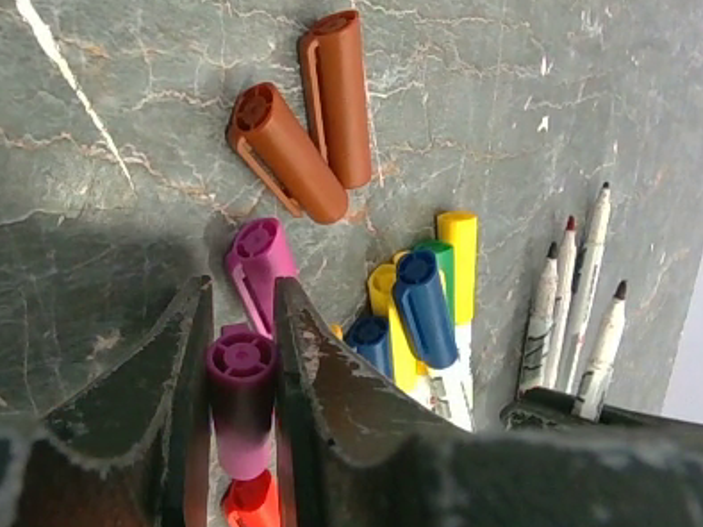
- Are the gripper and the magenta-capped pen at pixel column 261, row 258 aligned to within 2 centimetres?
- Yes
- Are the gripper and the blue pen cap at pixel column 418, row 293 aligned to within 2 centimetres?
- No
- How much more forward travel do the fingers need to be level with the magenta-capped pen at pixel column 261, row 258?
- Approx. 0.5 centimetres
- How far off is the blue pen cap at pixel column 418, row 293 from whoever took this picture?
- Approx. 18.5 centimetres
